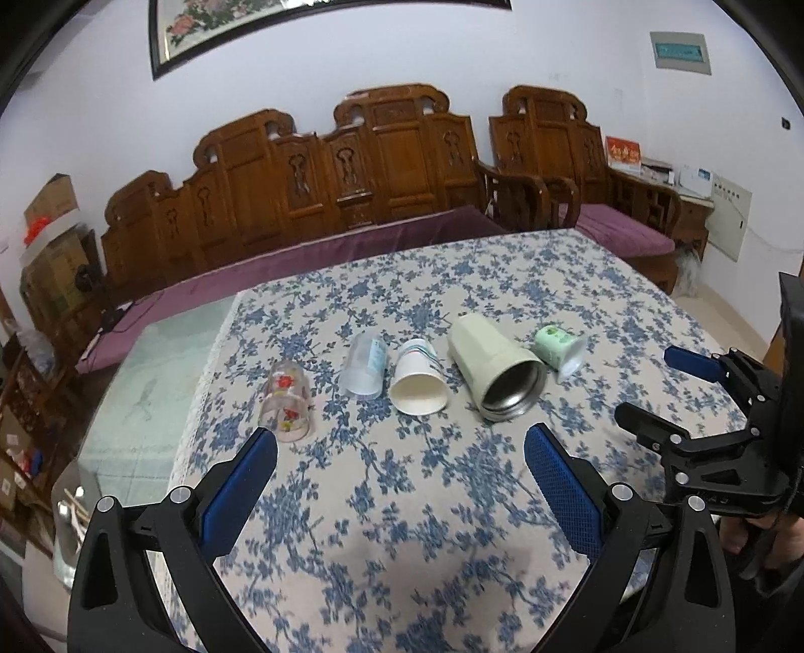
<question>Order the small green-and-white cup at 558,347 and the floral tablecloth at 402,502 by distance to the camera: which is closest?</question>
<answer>That would be the floral tablecloth.</answer>
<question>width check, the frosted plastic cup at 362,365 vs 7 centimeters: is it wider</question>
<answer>no</answer>
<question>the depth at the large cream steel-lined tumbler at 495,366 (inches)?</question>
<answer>Estimated at 12.6 inches.</answer>
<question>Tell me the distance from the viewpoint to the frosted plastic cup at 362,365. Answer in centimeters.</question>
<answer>39.4 centimeters or so.</answer>
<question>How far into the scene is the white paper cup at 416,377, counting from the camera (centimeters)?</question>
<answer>It's 35.5 centimeters away.</answer>
